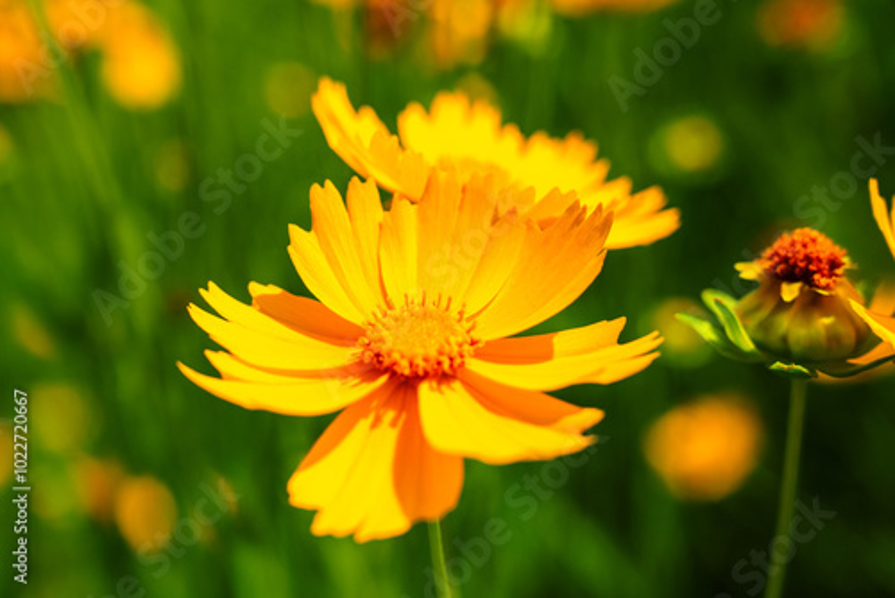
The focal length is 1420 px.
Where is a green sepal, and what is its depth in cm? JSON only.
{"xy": [715, 337], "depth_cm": 14.9}
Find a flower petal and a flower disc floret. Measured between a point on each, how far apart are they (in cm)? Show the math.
Flower petal: pixel (290, 392), depth ≈ 13.9 cm
Flower disc floret: pixel (419, 341), depth ≈ 14.9 cm
Offset in the image plane ≈ 1.3 cm
Depth offset = 14.9 - 13.9 = 1.0 cm
Total distance = sqrt(offset in the image plane^2 + depth offset^2) = sqrt(1.3^2 + 1.0^2) = 1.6 cm
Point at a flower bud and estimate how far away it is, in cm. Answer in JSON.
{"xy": [802, 301], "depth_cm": 14.9}
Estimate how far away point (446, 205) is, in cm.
15.1
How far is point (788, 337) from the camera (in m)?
0.15
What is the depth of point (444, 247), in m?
0.15
